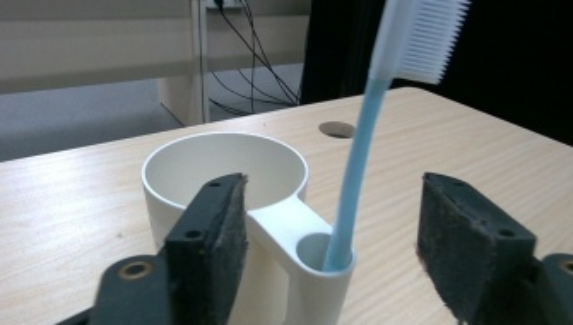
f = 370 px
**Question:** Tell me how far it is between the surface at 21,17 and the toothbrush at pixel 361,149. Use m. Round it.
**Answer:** About 1.36 metres.

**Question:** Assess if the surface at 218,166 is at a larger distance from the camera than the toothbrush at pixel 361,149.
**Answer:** Yes.

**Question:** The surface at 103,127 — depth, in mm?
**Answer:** About 1714 millimetres.

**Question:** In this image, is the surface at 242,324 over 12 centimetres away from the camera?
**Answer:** Yes.

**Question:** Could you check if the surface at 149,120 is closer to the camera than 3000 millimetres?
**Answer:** Yes.

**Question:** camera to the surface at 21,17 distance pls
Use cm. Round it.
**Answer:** About 112 centimetres.

